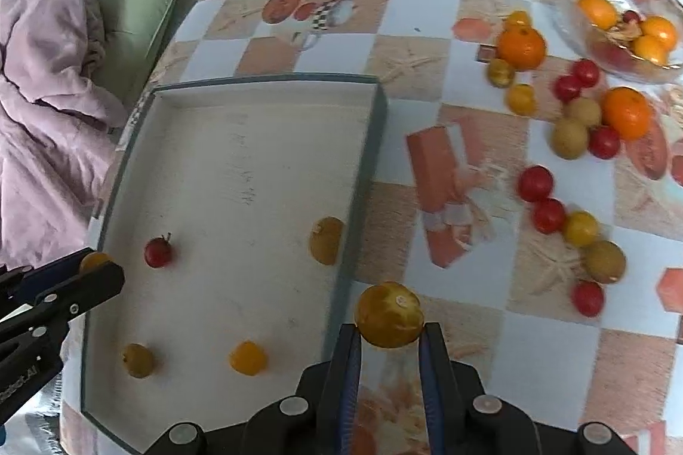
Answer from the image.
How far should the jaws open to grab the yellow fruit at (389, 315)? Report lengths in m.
0.023 m.
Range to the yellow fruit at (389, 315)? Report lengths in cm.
11.5 cm.
